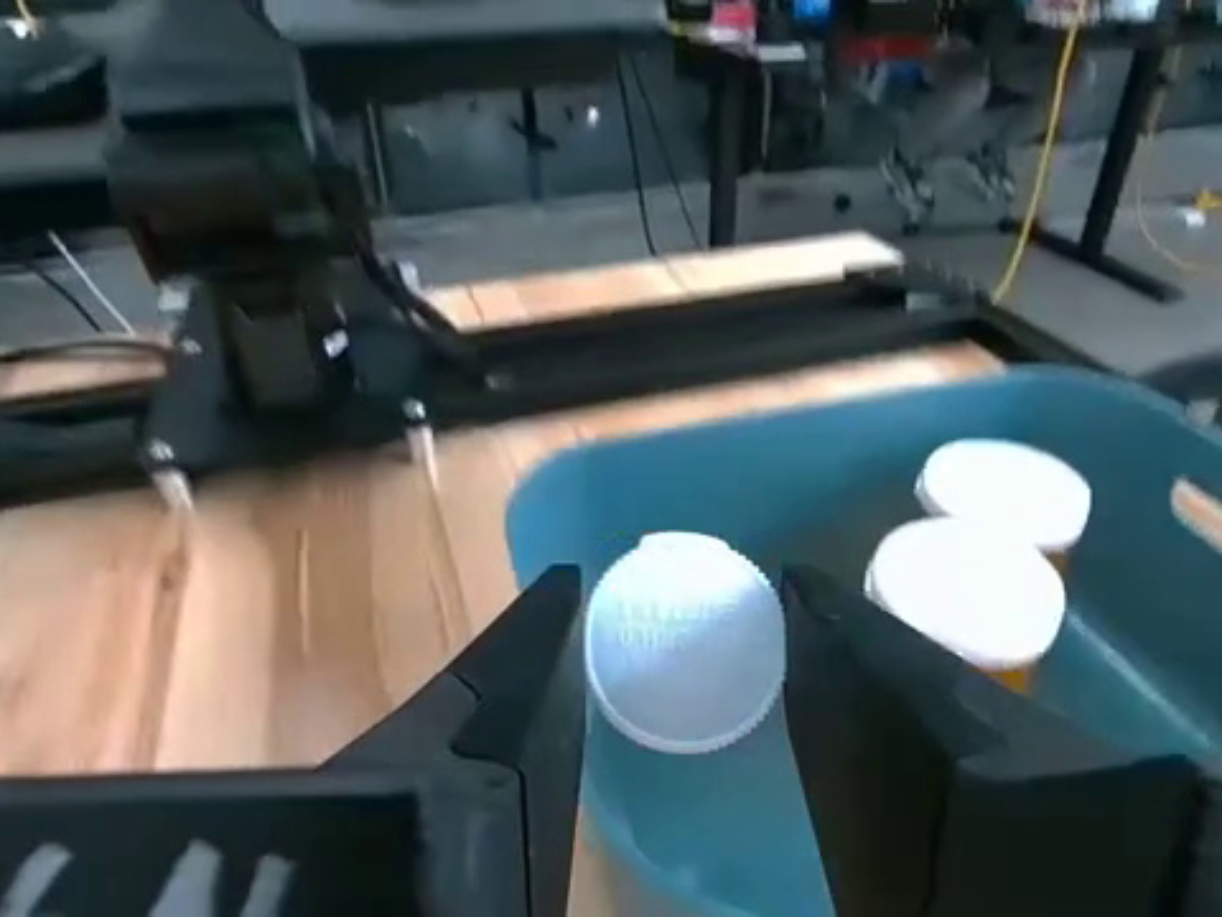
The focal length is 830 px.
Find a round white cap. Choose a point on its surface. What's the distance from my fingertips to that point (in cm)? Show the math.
Where the fingertips would meet: pixel (695, 600), depth ≈ 10.9 cm
Round white cap: pixel (683, 615), depth ≈ 10.0 cm
Forward = object depth - fingertip depth = 10.0 - 10.9 = -0.9 cm
Right of the fingertips ≈ -0.2 cm
Down from the fingertips ≈ 0.0 cm
Distance = √(forward² + right² + down²) = √((-0.9)² + (-0.2)² + 0.0²) = 0.9 cm
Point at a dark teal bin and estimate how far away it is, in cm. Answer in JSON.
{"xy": [1202, 671], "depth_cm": 24.1}
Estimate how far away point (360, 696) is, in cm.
26.8
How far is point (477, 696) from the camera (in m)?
0.07
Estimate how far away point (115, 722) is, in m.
0.26
